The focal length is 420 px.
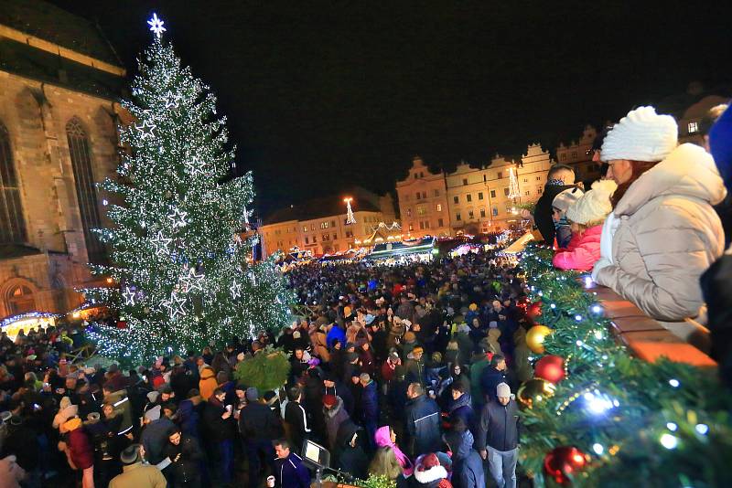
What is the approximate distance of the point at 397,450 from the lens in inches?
184

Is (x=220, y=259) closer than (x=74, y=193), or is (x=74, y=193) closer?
(x=220, y=259)

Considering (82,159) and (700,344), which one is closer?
(700,344)

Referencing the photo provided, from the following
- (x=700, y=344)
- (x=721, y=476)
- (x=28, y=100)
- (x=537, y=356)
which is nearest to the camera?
(x=721, y=476)

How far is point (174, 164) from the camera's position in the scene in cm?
1182

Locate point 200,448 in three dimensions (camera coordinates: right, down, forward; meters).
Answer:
(-2.45, 3.04, 6.24)

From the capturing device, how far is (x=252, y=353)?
9.64 m

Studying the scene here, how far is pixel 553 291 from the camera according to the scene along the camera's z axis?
2938 mm

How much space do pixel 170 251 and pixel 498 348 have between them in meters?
9.15

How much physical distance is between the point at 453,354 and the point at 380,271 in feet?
53.1

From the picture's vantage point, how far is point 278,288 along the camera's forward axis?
1380cm

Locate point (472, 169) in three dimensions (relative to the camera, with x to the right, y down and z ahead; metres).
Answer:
(16.98, -11.88, 66.94)

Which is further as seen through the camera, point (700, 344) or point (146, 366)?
point (146, 366)

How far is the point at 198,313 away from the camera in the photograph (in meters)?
12.1

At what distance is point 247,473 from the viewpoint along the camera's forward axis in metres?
7.41

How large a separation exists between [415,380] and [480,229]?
2455 inches

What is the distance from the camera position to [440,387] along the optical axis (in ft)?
23.8

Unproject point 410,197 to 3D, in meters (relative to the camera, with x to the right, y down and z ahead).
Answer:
(7.37, -7.68, 69.81)

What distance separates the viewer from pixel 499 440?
5203 millimetres

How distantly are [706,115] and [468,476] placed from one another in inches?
164

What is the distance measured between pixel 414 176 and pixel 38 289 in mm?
53707

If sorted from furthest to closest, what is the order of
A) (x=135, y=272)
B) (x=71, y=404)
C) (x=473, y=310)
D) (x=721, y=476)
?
(x=135, y=272) > (x=473, y=310) > (x=71, y=404) > (x=721, y=476)

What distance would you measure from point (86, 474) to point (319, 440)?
138 inches
